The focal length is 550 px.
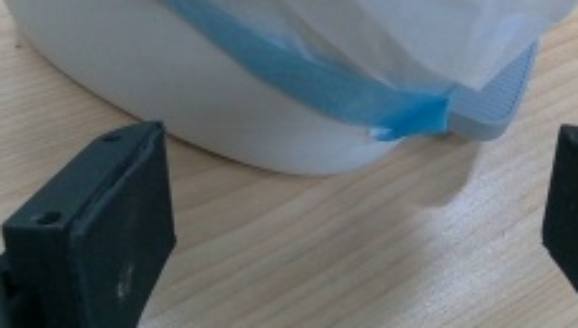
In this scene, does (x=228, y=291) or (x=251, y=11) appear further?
(x=228, y=291)

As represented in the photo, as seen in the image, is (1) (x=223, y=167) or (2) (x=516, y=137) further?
(2) (x=516, y=137)

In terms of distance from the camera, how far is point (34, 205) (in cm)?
7.9

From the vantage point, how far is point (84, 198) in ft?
0.262

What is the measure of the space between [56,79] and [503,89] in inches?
6.74

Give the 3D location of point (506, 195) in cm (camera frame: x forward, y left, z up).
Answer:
(21.5, -8.8, -1.3)

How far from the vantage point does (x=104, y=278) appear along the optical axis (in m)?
0.082

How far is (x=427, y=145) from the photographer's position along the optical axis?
0.224 meters

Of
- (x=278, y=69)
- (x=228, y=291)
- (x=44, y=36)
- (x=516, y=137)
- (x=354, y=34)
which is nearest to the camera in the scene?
(x=354, y=34)

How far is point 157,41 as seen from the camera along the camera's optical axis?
0.163 meters

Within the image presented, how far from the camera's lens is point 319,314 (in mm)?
177

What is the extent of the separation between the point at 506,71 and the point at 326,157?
0.268 feet

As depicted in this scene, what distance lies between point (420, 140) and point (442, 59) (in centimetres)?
10.0

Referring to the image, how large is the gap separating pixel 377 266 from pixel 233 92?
78mm

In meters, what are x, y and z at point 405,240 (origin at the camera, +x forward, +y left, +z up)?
(0.197, -0.042, -0.028)

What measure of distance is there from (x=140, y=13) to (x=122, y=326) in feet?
0.319

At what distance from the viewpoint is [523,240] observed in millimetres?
204

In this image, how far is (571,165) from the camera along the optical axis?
0.319ft

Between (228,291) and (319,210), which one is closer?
(228,291)

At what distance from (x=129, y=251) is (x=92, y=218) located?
1.5 cm

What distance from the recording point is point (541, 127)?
0.240m

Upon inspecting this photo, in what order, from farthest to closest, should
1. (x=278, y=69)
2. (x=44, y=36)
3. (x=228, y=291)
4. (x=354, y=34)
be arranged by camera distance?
1. (x=44, y=36)
2. (x=228, y=291)
3. (x=278, y=69)
4. (x=354, y=34)

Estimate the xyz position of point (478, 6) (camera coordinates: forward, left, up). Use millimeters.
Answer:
(109, -39, 32)
